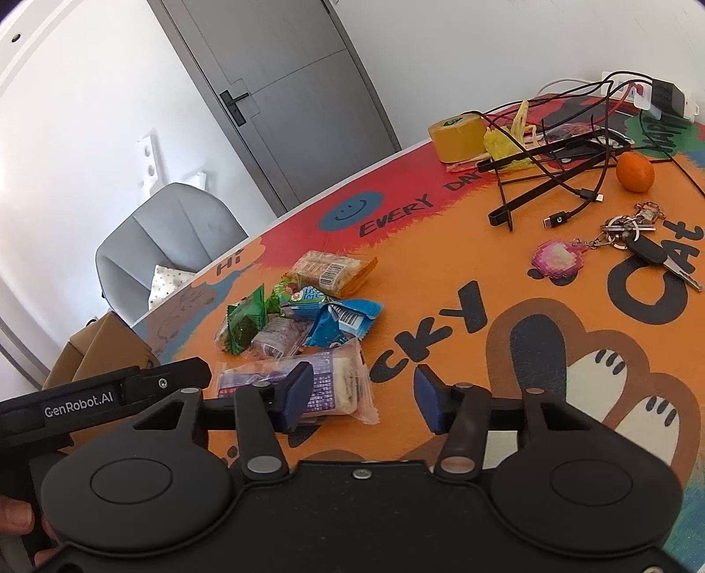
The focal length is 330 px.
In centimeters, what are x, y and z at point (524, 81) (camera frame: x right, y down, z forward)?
(41.0, -52.8, 63.3)

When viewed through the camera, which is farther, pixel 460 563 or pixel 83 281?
pixel 83 281

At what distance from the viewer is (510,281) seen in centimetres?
22.9

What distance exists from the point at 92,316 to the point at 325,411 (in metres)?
2.585

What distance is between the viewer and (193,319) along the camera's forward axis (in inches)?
16.37

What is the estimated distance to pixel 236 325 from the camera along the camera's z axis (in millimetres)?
298

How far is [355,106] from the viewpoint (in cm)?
170.5

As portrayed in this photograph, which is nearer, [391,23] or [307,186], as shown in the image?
[391,23]

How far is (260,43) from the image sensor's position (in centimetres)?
136.1

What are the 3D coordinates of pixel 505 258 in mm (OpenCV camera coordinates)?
(115, -26, 248)

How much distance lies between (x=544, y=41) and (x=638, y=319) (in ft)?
2.245

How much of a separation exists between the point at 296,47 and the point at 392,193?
1629mm

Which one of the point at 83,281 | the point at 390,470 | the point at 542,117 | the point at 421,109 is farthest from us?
the point at 83,281

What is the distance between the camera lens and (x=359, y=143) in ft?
6.013

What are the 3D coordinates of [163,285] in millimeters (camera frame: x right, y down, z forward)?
(-570, -15, 825)

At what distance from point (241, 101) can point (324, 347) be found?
1779 mm

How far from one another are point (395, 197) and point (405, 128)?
1.447 m

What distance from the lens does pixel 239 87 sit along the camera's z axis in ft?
4.810

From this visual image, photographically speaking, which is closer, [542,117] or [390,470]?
[390,470]

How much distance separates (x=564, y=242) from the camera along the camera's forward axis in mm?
226

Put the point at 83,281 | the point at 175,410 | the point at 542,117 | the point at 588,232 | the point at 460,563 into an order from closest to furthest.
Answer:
the point at 460,563, the point at 175,410, the point at 588,232, the point at 542,117, the point at 83,281

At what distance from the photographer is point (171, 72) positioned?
1289 millimetres

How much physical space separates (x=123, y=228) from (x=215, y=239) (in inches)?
12.54
